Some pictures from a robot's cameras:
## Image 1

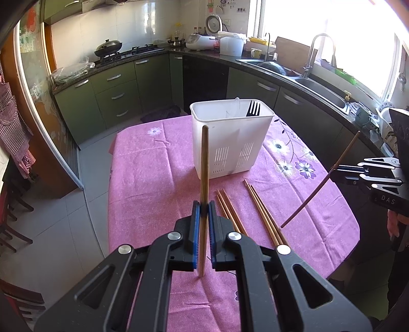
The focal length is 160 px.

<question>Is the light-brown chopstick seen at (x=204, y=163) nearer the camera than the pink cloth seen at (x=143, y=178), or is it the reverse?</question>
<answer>That would be the light-brown chopstick.</answer>
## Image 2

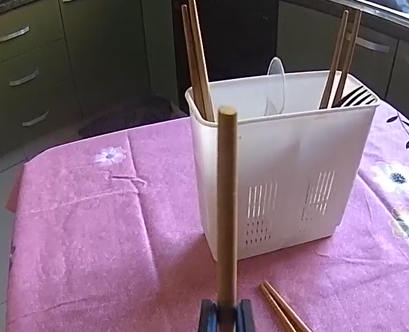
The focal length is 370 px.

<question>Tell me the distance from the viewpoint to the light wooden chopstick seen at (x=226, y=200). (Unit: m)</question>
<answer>Depth: 0.110 meters.</answer>
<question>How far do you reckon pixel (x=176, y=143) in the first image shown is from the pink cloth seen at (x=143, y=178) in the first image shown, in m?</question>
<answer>Roughly 0.138 meters.</answer>
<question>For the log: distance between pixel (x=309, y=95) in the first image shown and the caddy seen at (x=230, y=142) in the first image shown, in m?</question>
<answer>0.652 meters or so.</answer>
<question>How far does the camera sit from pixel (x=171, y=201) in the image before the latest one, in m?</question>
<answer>Around 0.308 meters.</answer>
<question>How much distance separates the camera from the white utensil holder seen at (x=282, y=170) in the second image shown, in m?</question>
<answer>0.278 meters.</answer>
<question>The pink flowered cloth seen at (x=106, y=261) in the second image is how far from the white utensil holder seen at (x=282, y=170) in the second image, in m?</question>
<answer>My estimate is 0.192 meters.</answer>
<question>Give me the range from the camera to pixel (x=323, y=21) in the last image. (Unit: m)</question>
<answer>That's 0.926 meters.</answer>
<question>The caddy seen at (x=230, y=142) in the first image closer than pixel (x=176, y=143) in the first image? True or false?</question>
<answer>True.</answer>
